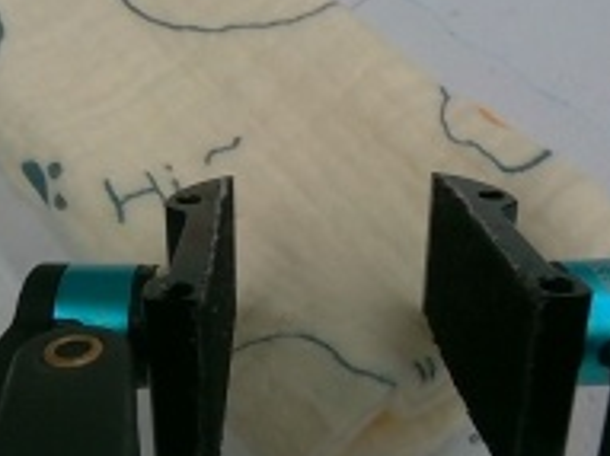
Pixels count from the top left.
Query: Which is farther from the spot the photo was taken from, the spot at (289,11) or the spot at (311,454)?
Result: The spot at (289,11) is farther.
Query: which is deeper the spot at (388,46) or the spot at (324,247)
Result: The spot at (388,46) sits farther back.
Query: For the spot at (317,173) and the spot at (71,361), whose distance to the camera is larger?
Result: Farther: the spot at (317,173)
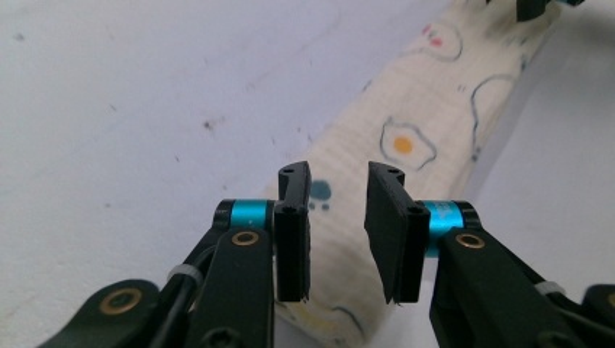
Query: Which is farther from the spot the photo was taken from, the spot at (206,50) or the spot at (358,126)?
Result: The spot at (206,50) is farther.
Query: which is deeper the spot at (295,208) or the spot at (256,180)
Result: The spot at (256,180) sits farther back.
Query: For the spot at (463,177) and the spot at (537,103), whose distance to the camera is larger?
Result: Farther: the spot at (537,103)
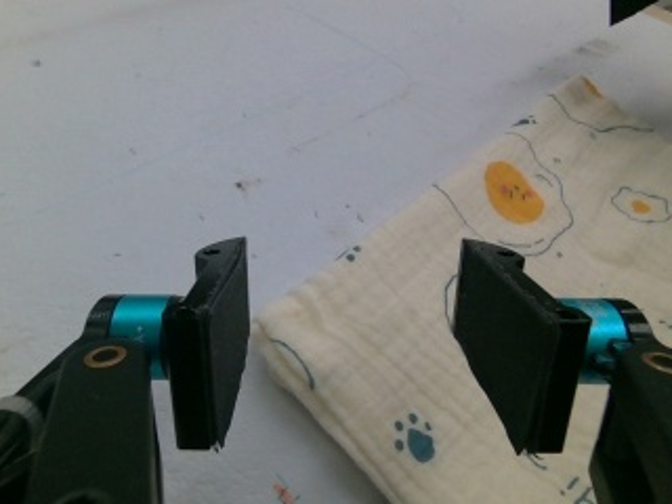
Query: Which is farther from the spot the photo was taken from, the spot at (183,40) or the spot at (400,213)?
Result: The spot at (183,40) is farther.
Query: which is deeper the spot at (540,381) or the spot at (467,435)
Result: The spot at (467,435) sits farther back.
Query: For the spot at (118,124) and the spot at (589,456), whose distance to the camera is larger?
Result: Farther: the spot at (118,124)
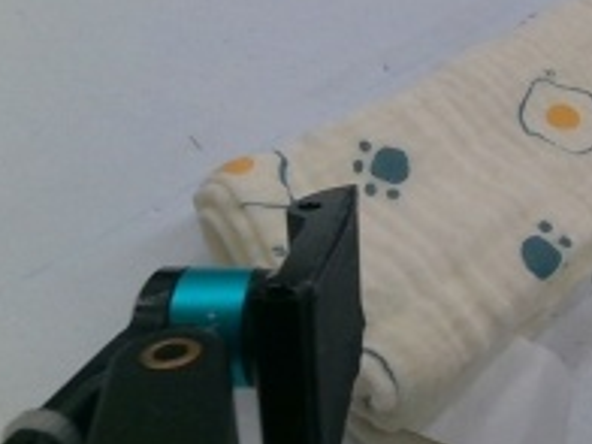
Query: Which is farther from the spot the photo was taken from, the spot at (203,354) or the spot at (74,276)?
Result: The spot at (74,276) is farther.
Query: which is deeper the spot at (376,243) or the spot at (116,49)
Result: The spot at (116,49) sits farther back.
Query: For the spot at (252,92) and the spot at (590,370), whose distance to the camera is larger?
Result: Farther: the spot at (252,92)
